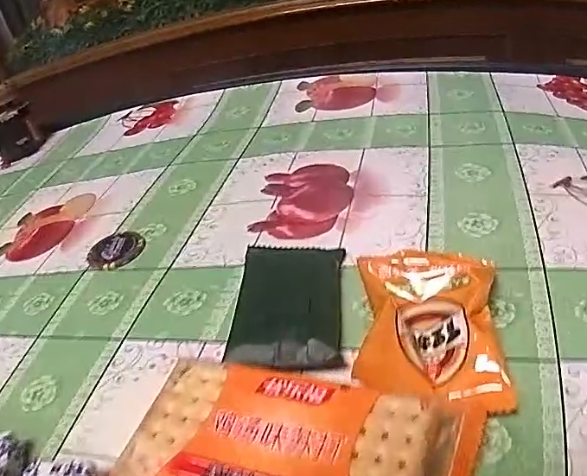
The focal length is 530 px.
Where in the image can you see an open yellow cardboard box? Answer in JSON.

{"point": null}

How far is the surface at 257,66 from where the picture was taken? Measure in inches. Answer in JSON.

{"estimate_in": 46.2}

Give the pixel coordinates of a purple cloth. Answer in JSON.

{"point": null}

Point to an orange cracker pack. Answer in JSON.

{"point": [296, 452]}

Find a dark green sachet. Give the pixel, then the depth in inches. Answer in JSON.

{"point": [287, 309], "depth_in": 9.4}

